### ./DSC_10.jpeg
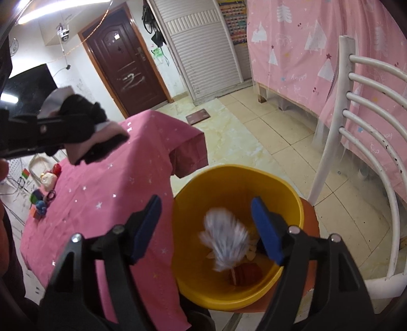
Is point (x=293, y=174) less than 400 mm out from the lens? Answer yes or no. No.
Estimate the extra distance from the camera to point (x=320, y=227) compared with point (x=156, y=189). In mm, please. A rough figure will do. 394 mm farther.
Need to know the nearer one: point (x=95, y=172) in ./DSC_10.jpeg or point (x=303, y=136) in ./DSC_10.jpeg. Point (x=95, y=172) in ./DSC_10.jpeg is closer.
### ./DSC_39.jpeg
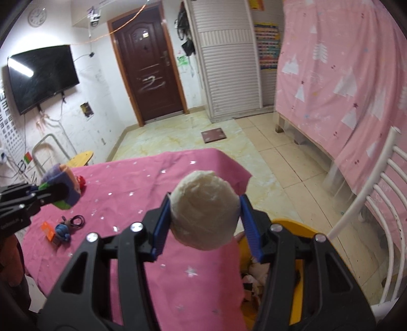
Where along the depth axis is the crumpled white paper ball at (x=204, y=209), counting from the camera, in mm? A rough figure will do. It's 94 mm away.
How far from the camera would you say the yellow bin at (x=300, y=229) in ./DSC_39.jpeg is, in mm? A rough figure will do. That's 258 mm.
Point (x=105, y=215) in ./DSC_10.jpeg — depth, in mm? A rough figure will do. I'd say 142 mm.
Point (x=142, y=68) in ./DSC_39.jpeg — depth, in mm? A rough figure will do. Depth: 2019 mm.
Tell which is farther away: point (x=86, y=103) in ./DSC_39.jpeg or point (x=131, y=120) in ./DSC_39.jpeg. It's point (x=131, y=120) in ./DSC_39.jpeg.
